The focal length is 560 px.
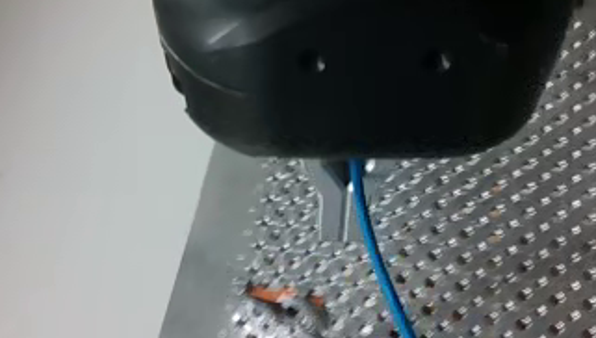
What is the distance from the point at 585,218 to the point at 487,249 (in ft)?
0.232

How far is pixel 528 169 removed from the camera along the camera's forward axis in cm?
41.6

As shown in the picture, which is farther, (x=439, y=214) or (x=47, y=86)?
(x=47, y=86)

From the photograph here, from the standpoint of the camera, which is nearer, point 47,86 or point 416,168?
point 416,168

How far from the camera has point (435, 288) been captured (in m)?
0.391

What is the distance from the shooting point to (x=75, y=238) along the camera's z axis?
47.6cm

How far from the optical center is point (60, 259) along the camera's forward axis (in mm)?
470

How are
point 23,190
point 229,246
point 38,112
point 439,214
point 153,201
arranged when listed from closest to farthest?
point 439,214
point 229,246
point 153,201
point 23,190
point 38,112

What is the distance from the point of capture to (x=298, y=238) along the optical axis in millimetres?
433

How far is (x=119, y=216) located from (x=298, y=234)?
0.157 meters

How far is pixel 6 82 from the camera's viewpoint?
0.580 m

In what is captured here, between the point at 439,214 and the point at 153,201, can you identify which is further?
the point at 153,201

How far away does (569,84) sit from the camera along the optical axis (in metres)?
0.441

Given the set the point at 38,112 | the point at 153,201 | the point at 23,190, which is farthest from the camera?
the point at 38,112

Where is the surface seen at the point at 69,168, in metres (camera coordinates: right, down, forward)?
(-0.206, -0.001, 0.512)

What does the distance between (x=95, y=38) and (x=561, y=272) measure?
480 millimetres

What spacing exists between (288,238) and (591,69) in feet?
0.882

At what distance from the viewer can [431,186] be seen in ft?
1.400

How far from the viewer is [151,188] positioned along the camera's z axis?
1.584 ft

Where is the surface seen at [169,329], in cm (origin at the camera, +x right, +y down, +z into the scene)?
(-9.6, 12.1, 42.0)

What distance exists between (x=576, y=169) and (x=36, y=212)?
1.446 feet

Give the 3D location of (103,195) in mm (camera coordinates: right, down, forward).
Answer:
(-169, 23, 490)

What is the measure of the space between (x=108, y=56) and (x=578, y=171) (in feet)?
1.436
